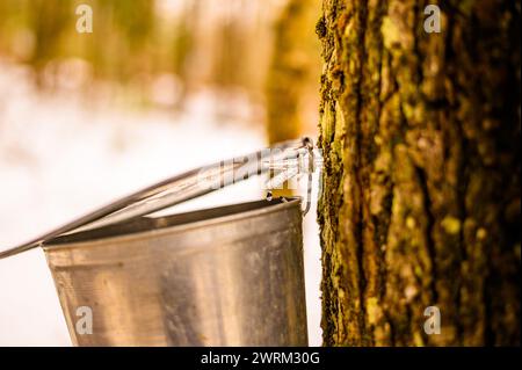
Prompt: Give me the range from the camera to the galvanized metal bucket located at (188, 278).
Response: Approximately 815 millimetres.

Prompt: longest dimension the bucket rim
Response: Approximately 271 millimetres.

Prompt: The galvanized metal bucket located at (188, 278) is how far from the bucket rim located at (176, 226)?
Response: Approximately 55 millimetres.

